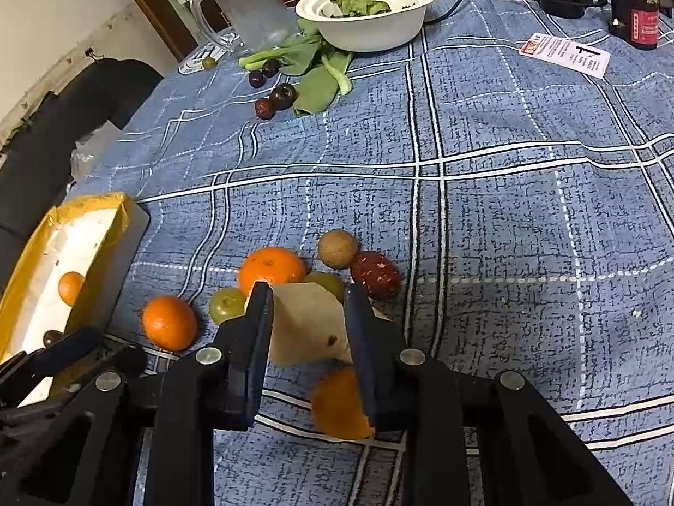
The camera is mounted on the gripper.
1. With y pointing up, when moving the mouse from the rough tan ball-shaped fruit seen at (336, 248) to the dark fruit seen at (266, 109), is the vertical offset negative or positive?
Positive.
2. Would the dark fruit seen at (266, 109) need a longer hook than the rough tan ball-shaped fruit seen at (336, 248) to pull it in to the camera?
Yes.
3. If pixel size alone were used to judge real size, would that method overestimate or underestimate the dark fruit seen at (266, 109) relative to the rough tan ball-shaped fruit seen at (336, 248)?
Underestimate.
